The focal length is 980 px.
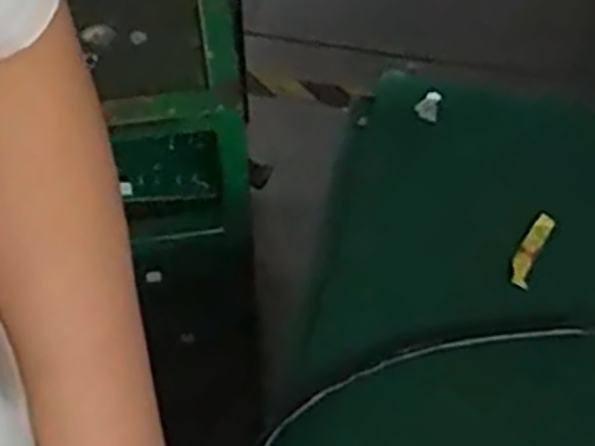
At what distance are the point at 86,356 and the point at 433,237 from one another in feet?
1.398

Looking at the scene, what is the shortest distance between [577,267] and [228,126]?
0.931ft

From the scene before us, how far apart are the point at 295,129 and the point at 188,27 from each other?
1037mm

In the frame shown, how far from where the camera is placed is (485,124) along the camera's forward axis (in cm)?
71.9

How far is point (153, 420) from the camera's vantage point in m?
0.412

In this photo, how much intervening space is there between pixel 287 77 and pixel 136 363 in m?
1.360

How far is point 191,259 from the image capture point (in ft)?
2.555

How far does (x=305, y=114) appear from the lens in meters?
1.708

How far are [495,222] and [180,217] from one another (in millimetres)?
239

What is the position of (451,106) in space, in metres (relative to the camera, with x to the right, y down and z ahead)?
(0.112, -0.085, 0.720)

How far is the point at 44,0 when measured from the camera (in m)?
0.337

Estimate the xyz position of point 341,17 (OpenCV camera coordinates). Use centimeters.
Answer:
(9.7, -46.2, 220.6)

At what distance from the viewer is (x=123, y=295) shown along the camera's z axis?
0.406 meters

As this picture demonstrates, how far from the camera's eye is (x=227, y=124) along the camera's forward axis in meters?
0.629

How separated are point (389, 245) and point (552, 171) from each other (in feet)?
0.470

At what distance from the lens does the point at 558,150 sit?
27.58 inches

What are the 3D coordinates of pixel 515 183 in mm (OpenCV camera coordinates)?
(158, -29, 722)

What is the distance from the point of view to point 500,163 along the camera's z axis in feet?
2.372
